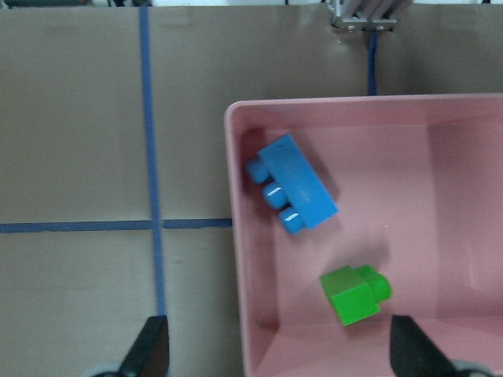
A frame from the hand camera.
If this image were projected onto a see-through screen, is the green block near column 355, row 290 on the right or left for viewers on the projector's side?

right

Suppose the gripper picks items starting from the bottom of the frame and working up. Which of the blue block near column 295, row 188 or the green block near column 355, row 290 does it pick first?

the green block

